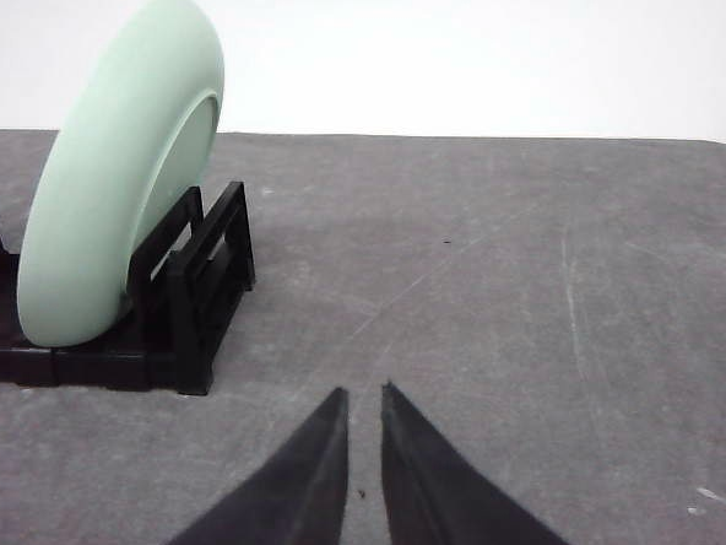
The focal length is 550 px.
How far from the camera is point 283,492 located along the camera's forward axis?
0.080 metres

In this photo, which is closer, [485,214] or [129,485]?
[129,485]

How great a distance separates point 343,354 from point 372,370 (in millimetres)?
22

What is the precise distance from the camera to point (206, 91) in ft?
0.931

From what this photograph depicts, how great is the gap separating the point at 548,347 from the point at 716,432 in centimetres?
9.4

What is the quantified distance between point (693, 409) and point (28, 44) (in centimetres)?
76.3

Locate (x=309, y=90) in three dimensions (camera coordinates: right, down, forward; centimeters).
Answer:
(-6.6, -22.4, 68.2)

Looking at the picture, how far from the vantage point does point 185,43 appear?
0.822 feet

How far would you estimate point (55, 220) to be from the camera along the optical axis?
216 mm

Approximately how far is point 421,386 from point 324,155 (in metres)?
0.386

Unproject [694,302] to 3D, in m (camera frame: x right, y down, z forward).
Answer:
(0.227, 0.021, 0.381)

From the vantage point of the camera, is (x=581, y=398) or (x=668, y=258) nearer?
(x=581, y=398)

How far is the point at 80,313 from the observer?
25.4 centimetres

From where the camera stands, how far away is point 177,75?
245 mm

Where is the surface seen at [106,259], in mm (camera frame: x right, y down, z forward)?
(-111, -6, 241)

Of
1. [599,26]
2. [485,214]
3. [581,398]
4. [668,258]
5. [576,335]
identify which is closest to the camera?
[581,398]

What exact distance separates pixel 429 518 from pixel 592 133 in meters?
0.713

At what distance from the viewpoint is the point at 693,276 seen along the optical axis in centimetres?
41.0

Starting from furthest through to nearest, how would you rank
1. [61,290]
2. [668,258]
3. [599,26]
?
[599,26] > [668,258] > [61,290]

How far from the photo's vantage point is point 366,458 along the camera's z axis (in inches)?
10.47

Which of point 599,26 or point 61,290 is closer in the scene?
point 61,290

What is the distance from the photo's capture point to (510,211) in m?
0.507

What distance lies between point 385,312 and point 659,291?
0.195 m
